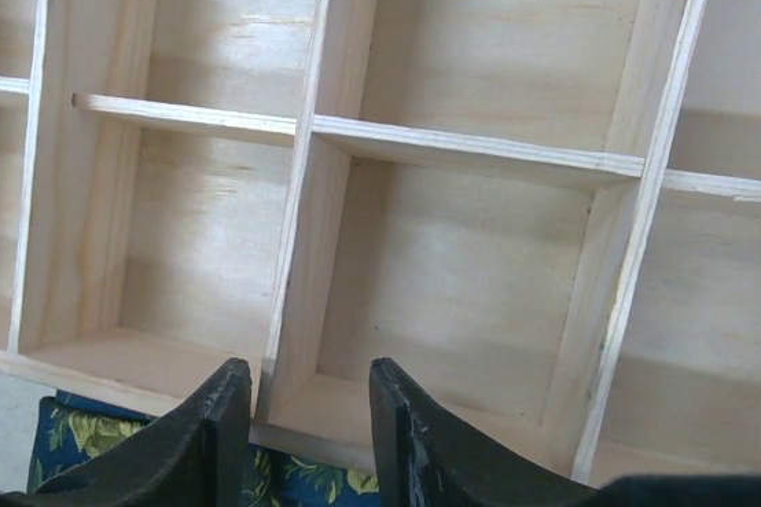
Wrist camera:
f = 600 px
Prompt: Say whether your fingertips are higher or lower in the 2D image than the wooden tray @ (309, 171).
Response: lower

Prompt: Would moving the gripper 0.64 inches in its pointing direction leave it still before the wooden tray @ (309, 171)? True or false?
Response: true

